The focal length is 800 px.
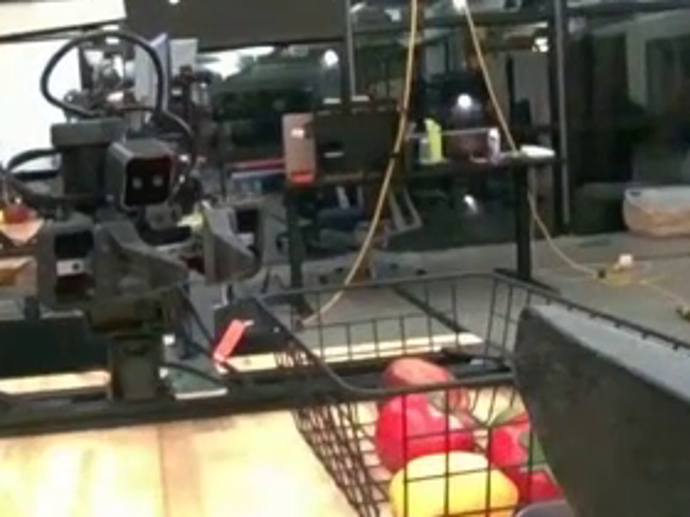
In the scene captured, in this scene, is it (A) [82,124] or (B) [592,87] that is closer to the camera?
(A) [82,124]

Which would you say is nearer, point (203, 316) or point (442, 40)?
point (203, 316)

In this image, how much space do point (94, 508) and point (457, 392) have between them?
0.967 ft

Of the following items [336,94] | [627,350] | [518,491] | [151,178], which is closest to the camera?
[627,350]

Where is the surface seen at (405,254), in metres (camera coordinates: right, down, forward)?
(0.322, -0.027, 4.830)

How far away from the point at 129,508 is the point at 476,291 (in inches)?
158.14

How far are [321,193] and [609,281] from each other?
63.25 inches

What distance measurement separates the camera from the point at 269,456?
68.0 centimetres

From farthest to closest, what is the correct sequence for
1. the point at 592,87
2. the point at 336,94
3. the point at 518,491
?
the point at 592,87 → the point at 336,94 → the point at 518,491

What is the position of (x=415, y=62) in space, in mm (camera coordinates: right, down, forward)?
(390, -1145, 4830)

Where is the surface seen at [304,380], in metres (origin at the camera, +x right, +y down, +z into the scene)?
(-0.043, 0.120, 0.814)

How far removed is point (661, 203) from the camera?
545.5cm

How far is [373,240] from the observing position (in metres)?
4.528

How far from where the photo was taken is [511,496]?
1.745ft

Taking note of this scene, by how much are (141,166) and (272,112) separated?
4.135 metres

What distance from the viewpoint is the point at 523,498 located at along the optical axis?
0.540 metres

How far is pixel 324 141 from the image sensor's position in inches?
164.68

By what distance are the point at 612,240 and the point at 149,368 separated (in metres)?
5.064

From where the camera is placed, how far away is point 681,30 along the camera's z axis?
5.332 m

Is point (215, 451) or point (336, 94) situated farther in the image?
point (336, 94)

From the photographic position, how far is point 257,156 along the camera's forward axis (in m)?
4.643

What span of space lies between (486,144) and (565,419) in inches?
175.83

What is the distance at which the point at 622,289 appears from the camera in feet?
14.898
